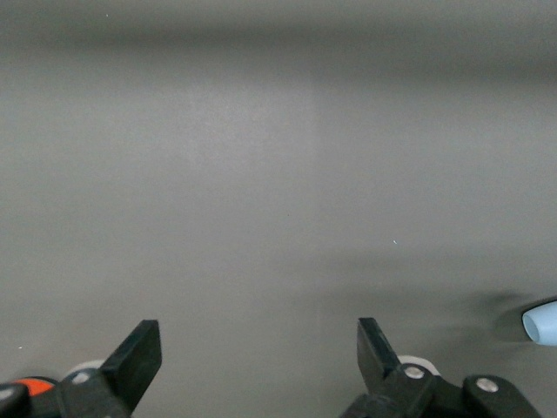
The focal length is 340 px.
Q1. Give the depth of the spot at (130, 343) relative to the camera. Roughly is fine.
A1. 0.13m.

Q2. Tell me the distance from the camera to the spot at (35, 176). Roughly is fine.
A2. 0.59m.

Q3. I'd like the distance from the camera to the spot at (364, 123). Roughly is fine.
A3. 0.57m.

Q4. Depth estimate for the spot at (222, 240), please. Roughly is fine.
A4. 0.60m.

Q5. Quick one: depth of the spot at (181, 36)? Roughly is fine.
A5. 0.56m.

